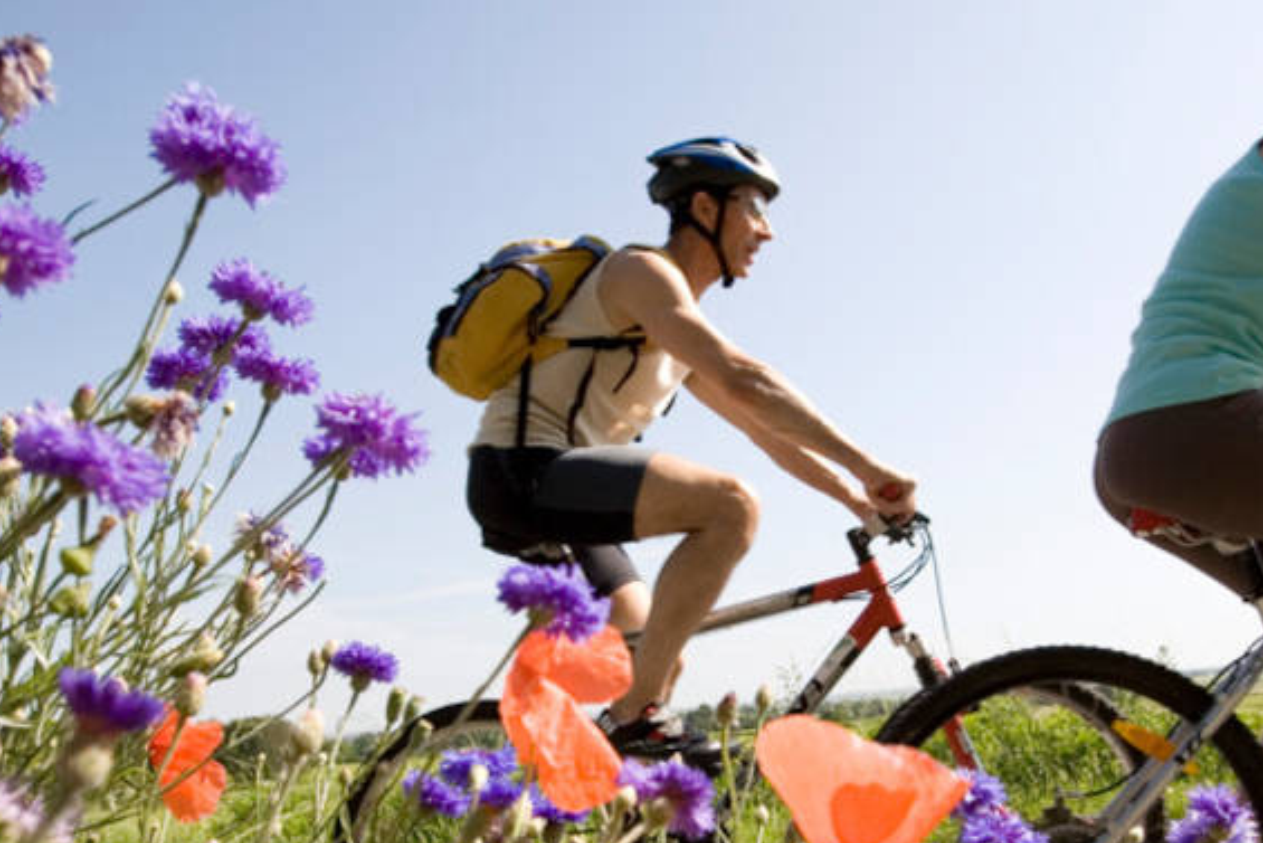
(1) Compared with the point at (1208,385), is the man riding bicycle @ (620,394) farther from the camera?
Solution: Yes
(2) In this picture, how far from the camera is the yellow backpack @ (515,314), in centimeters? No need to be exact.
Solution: 303
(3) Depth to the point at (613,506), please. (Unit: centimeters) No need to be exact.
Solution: 299
